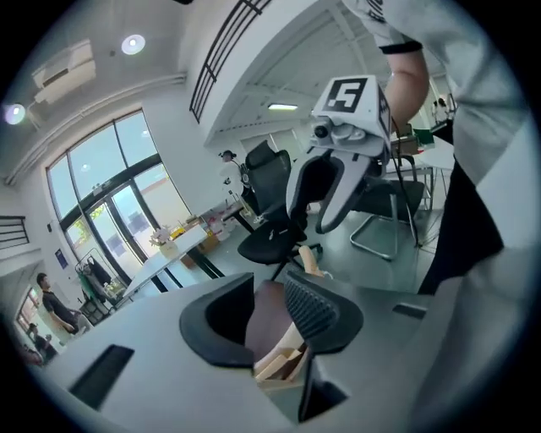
1. Distance, pixel (194, 183) to pixel (377, 232)? Measure in mm. Roughly is fine.
3639 millimeters
2. Pixel (284, 161) and pixel (194, 183): which is further from the camera?
pixel (194, 183)
3. pixel (292, 210) or pixel (377, 232) nearer to camera
pixel (292, 210)
